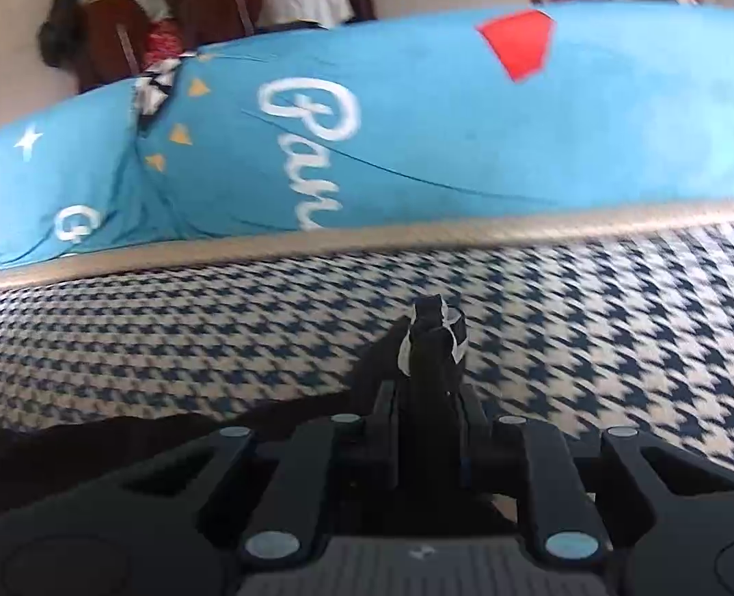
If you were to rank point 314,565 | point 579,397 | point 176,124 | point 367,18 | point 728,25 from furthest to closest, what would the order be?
point 367,18 → point 176,124 → point 728,25 → point 579,397 → point 314,565

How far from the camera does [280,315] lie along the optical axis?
0.345 metres

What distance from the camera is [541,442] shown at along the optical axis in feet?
0.272

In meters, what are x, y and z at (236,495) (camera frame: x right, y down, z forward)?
(-0.021, 0.032, 0.076)

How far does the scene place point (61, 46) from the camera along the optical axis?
1398mm

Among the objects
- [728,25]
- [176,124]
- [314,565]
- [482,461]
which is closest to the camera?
[314,565]

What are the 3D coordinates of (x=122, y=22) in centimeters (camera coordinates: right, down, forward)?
(-86.7, -92.2, 141.8)

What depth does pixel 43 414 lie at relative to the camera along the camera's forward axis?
1.015 ft

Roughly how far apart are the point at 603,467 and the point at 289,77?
1.304ft

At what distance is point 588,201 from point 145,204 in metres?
0.400

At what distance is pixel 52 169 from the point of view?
480 mm

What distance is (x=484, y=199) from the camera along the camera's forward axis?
1.277ft

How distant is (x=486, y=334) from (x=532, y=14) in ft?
0.862

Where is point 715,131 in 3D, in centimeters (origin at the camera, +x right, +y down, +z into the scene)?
(27.9, -13.4, 32.5)

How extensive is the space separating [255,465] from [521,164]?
0.348 m

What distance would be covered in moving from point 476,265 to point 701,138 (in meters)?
0.218

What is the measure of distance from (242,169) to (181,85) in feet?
0.347

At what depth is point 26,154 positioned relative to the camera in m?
0.487

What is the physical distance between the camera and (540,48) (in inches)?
13.61

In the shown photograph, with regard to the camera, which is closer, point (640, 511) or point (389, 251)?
point (640, 511)

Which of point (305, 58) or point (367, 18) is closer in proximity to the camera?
point (305, 58)

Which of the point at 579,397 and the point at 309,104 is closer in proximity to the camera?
the point at 579,397

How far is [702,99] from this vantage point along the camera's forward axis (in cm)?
32.1
